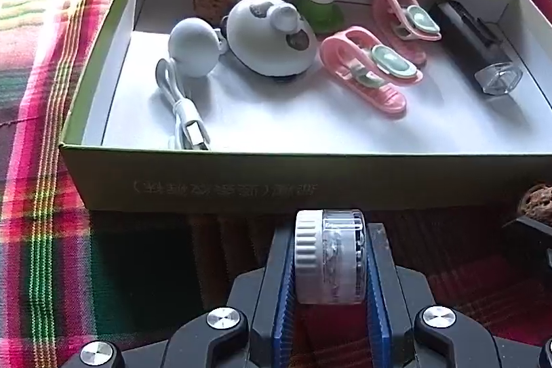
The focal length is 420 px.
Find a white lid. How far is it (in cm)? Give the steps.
Location: (330, 253)
Endpoints: (293, 257), (367, 257)
Apparent size = 367 − 293 = 74 px
Physical size ≈ 1.9 cm
Depth = focal length × physical size ÷ apparent size = 420 × 1.9 ÷ 74 = 10.8 cm
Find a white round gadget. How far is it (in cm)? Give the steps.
Location: (271, 36)
Endpoints: (241, 62), (299, 14)
Apparent size = √((299 − 241)² + (62 − 14)²) = 75 px
Physical size ≈ 3.5 cm
Depth = focal length × physical size ÷ apparent size = 420 × 3.5 ÷ 75 = 19.6 cm
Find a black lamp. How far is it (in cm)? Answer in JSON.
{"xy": [478, 47], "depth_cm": 21.6}
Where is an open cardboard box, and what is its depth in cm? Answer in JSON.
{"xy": [329, 182], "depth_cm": 13.4}
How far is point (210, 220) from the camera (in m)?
0.142
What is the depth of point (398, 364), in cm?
7.0
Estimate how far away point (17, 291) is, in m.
0.105
